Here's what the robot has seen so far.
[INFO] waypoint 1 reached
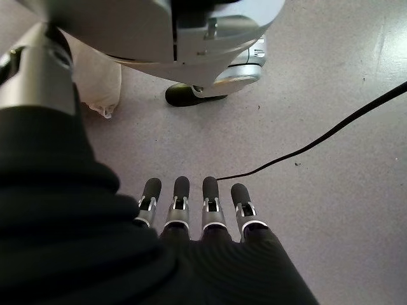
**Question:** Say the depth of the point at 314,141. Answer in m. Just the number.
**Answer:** 0.59

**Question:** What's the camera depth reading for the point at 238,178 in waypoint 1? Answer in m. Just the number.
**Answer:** 0.61

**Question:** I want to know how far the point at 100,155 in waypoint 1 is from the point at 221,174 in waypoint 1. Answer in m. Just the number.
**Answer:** 0.37

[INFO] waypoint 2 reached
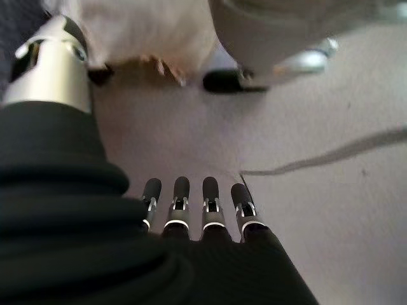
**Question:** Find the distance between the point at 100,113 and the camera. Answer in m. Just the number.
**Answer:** 0.61

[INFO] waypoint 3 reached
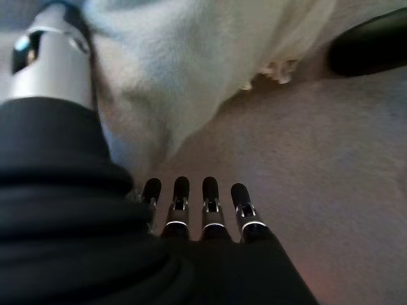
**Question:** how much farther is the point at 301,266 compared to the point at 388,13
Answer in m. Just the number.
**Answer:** 0.25

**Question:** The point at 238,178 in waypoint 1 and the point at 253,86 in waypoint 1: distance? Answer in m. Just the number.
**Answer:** 0.27

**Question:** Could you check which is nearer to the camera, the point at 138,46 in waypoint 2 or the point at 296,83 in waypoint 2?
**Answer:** point at 138,46 in waypoint 2

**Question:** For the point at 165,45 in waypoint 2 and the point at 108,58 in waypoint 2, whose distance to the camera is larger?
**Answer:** point at 165,45 in waypoint 2

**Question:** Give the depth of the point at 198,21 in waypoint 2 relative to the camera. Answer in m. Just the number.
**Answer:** 0.35

